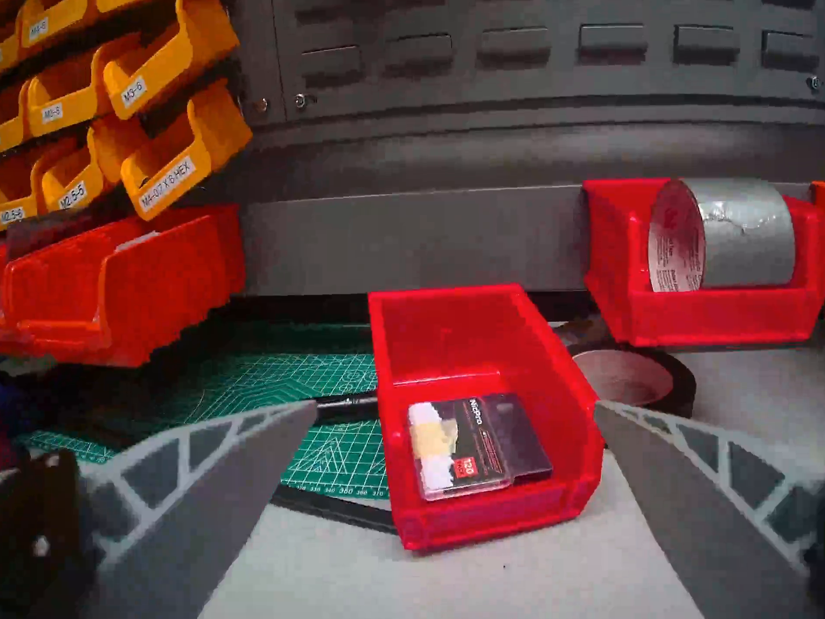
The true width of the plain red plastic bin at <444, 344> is 10.3 cm.
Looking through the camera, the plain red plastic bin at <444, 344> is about 29.9 cm away.
